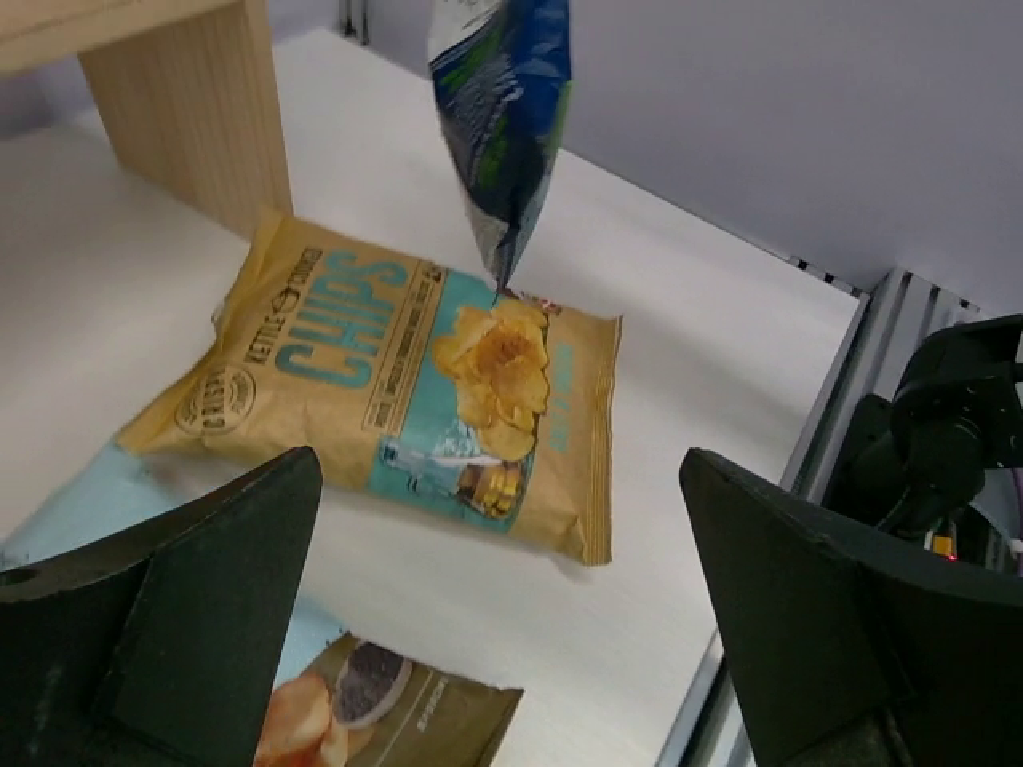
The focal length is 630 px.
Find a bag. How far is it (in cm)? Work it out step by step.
Location: (438, 398)
Endpoints: (217, 336), (610, 432)
Apparent size = sqrt((610 - 217)**2 + (432 - 336)**2) = 405 px
Real size ~ 25.1 cm
Distance = focal length * real size / apparent size = 630 * 25.1 / 405 = 39.0 cm
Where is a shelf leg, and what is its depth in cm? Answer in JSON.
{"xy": [186, 88], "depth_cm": 43.2}
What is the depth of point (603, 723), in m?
0.336
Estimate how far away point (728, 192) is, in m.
0.693
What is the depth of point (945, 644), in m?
0.063
